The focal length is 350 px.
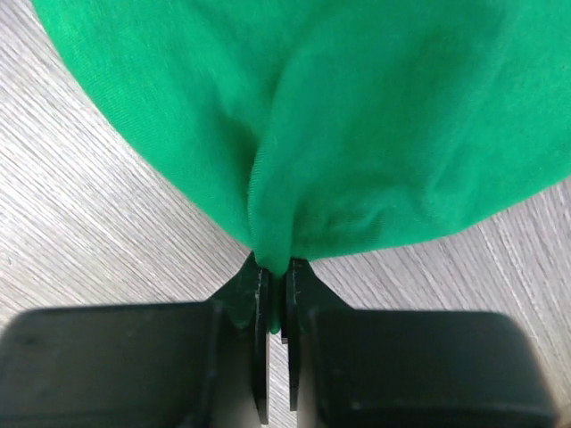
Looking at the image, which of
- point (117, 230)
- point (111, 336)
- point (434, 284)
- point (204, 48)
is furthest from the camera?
point (434, 284)

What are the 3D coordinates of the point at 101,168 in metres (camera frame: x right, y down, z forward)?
(-0.069, -0.017, 0.129)

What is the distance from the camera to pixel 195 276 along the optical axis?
155mm

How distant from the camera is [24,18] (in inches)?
4.22

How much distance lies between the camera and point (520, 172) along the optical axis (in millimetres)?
133

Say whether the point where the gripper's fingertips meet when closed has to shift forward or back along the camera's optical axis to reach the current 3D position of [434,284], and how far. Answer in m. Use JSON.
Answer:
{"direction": "forward", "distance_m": 0.021}

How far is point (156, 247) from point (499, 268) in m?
0.161

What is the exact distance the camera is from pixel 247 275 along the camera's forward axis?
10.7cm

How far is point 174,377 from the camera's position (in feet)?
0.119

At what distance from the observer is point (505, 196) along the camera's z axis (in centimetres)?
13.9

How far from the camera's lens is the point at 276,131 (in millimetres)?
110

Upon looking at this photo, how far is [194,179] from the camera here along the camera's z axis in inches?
4.36

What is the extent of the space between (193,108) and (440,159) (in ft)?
0.278

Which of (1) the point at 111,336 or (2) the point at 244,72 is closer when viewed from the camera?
(1) the point at 111,336

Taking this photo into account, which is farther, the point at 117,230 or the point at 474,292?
the point at 474,292

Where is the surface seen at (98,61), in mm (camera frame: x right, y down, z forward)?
(-52, -42, 95)

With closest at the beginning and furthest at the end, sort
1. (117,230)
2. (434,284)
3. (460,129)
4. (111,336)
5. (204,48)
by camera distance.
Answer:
(111,336)
(204,48)
(460,129)
(117,230)
(434,284)

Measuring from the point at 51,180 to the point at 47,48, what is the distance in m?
0.046

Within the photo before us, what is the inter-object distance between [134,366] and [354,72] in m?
0.104

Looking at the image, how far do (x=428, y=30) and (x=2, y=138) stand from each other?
14.8cm

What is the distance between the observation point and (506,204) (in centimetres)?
14.2

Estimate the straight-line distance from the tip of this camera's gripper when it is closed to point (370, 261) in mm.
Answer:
43

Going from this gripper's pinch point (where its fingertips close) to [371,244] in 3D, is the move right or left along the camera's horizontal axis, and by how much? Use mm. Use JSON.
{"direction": "right", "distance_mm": 36}

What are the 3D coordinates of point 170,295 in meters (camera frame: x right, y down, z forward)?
(-0.053, 0.037, 0.158)

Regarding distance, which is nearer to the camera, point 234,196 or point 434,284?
point 234,196

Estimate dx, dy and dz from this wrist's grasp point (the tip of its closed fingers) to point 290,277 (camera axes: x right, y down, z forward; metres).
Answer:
(0.004, 0.002, -0.042)

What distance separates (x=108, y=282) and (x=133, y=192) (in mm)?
45
